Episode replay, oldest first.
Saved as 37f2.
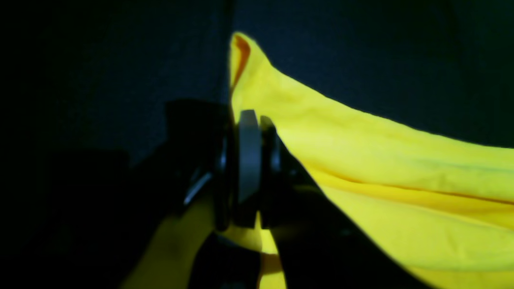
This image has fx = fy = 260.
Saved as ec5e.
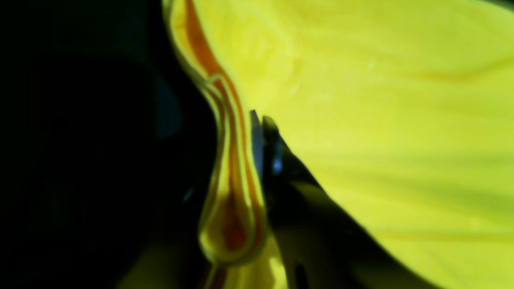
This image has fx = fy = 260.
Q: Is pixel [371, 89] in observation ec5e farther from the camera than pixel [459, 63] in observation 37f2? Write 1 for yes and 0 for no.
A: 0
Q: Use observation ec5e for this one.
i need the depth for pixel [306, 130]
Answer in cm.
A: 12.7 centimetres
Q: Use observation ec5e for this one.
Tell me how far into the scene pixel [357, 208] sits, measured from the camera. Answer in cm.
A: 13.3 centimetres
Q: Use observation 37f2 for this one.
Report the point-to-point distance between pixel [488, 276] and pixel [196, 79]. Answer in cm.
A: 26.7 centimetres
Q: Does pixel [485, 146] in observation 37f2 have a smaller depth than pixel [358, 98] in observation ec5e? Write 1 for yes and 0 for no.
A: 0
